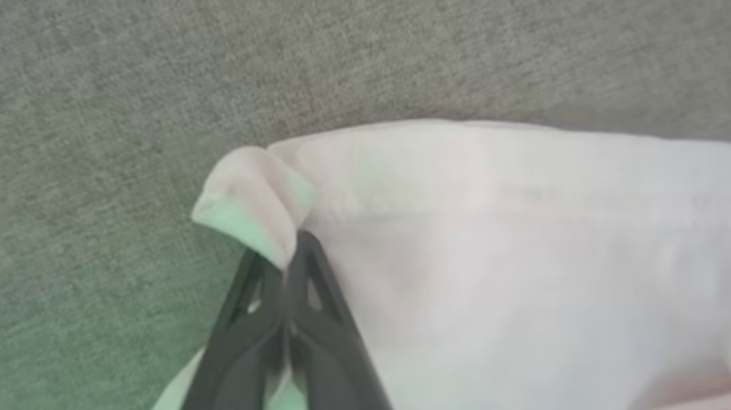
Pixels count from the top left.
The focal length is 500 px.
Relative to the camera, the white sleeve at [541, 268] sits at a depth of 11.7 centimeters.
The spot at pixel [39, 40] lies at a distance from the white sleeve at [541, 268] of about 11.8 centimeters.
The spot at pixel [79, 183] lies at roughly 9.6 centimeters from the camera.
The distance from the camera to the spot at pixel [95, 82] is 9.6 centimeters.
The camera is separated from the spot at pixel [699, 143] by 12.5 centimeters.
